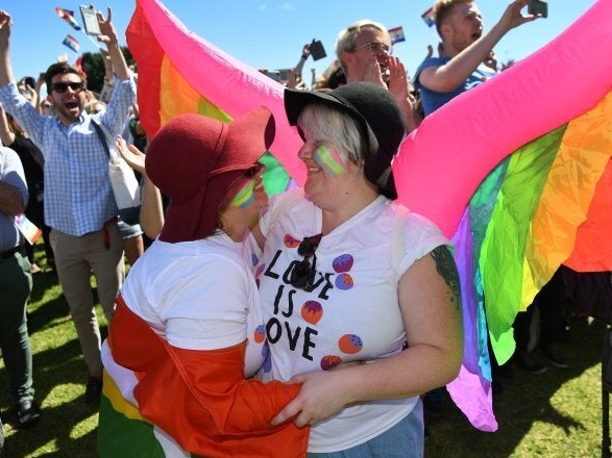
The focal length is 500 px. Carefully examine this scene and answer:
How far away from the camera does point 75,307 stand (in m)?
3.63

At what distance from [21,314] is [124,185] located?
1093mm

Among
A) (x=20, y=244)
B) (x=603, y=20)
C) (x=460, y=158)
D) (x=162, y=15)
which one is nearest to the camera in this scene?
(x=603, y=20)

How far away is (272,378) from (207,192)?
62 centimetres

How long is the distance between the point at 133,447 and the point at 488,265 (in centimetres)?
121

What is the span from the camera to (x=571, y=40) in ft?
4.19

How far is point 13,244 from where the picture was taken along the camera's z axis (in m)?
3.26

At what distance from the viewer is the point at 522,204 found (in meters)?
1.55

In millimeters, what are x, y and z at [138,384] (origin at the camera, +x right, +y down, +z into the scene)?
(-463, 430, 1385)

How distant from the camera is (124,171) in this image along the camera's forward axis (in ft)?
11.2

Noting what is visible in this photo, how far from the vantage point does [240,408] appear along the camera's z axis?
121 centimetres

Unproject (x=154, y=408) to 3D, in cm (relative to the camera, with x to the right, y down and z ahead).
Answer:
(-38, 45, 127)

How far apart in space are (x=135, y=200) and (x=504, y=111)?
2750 mm

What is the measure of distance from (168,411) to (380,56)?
2.23 m

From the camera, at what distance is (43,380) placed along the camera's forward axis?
4.05 meters

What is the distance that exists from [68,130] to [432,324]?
3.16 m

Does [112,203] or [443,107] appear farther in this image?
[112,203]

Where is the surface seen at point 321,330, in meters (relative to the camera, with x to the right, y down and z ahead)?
(0.04, 0.28, 1.38)

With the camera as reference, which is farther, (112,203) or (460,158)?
(112,203)

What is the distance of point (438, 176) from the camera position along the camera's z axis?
1526mm

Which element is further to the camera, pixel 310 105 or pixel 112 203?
pixel 112 203

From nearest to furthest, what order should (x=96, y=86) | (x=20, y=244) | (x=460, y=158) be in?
(x=460, y=158) → (x=20, y=244) → (x=96, y=86)

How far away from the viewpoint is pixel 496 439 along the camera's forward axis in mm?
3132
